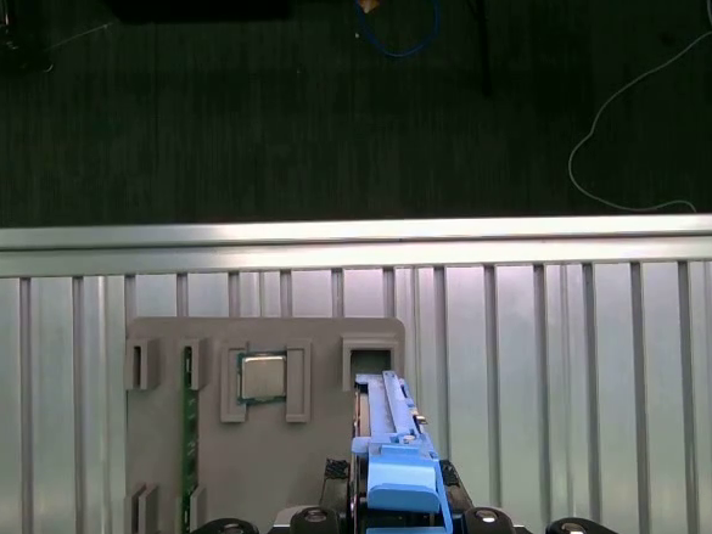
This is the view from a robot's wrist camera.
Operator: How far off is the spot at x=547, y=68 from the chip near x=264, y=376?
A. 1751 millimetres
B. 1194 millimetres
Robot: B
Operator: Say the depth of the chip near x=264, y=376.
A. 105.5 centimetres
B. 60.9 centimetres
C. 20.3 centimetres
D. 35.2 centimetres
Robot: D
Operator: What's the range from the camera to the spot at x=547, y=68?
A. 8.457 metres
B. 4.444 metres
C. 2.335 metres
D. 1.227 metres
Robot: D
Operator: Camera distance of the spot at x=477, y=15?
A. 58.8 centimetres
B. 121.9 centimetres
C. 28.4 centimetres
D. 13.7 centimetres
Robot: B
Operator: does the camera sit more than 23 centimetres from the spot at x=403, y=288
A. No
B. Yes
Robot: B
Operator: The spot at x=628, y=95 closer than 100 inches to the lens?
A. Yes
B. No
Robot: A
